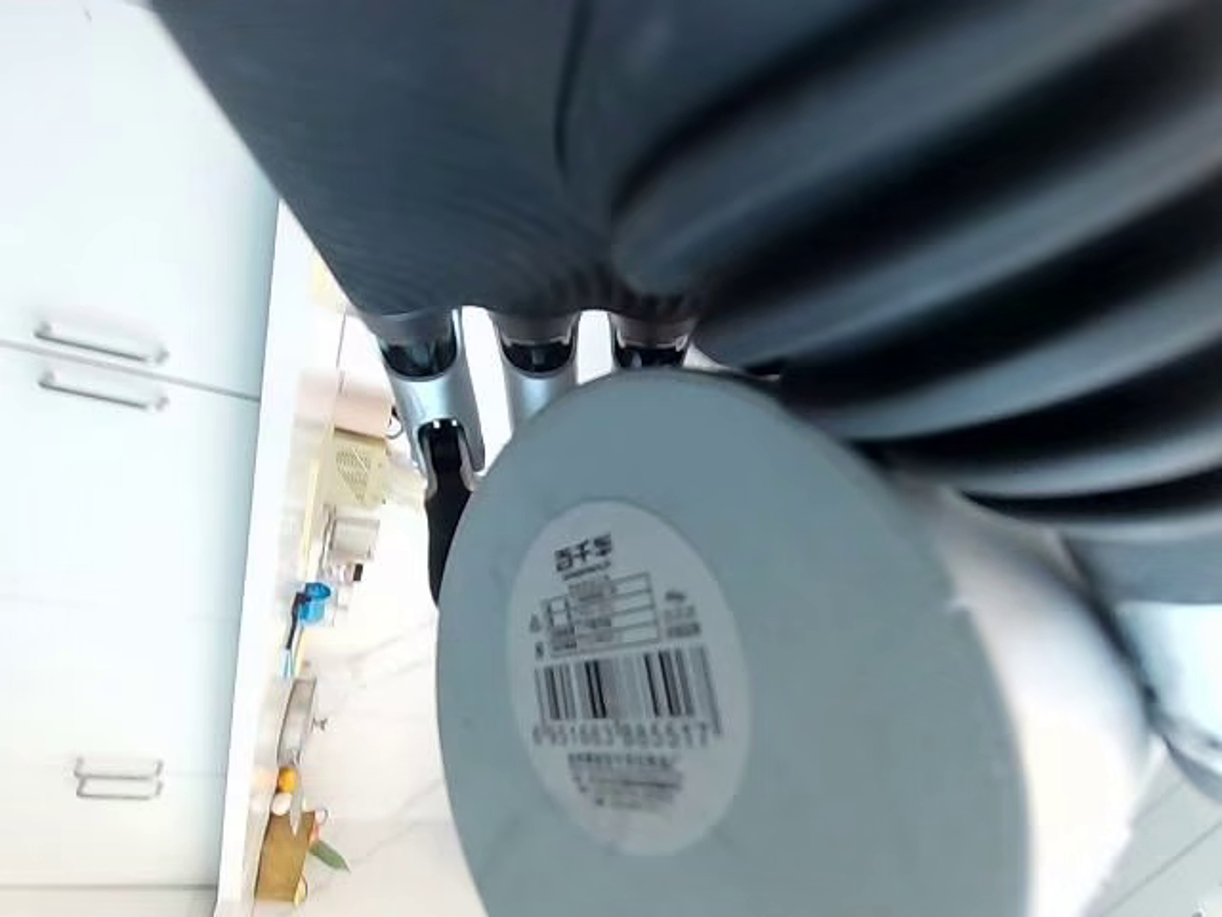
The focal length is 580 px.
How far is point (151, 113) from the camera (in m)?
0.539
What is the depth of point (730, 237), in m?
0.060
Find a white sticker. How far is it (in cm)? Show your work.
Location: (625, 654)
Edges: (628, 505), (628, 851)
Apparent size = 851 - 505 = 346 px
True size ≈ 5.1 cm
Distance = focal length × true size / apparent size = 580 × 5.1 / 346 = 8.5 cm
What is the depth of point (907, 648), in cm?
6.1
